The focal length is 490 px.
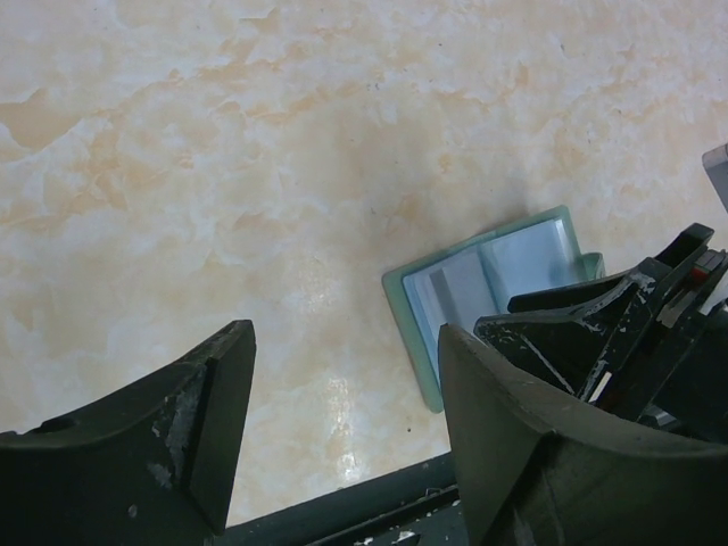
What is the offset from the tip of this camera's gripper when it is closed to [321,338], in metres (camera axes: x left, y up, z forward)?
(0.021, -0.023, 0.167)

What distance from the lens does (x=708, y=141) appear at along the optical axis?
51.6cm

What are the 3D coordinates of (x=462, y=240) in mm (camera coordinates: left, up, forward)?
(-73, 24, 370)

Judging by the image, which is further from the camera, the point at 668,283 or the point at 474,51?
the point at 474,51

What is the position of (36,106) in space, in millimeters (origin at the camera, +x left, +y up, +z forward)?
(173, 88, 250)

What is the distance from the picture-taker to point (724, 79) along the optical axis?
0.534 m

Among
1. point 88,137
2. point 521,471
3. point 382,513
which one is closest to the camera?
point 521,471

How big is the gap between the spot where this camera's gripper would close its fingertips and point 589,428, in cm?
8.6

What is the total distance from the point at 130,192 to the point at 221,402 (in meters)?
0.201

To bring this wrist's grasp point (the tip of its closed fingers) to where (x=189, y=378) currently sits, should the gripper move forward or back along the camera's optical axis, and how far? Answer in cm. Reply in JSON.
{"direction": "back", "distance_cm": 5.3}

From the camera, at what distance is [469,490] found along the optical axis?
111mm

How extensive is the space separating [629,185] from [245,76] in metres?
0.355

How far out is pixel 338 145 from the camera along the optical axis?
0.328 meters

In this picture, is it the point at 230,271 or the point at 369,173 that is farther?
the point at 369,173

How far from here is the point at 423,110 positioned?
1.181 ft

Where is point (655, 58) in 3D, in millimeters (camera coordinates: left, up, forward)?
(-282, 208, 485)

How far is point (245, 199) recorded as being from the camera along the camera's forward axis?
0.977 feet

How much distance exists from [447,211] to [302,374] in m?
0.159

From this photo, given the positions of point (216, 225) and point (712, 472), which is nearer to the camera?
point (712, 472)

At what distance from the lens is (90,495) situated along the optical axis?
55mm

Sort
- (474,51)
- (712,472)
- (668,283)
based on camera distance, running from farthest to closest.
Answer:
(474,51)
(668,283)
(712,472)

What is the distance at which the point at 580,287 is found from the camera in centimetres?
30.6

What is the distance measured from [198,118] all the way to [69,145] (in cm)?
7.1

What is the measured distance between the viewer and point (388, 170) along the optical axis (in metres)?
0.344

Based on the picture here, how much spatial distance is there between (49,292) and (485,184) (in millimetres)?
300

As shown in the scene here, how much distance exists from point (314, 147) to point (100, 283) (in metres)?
0.154

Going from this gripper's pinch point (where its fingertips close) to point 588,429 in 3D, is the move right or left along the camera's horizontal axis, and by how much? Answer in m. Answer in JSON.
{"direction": "right", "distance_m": 0.039}
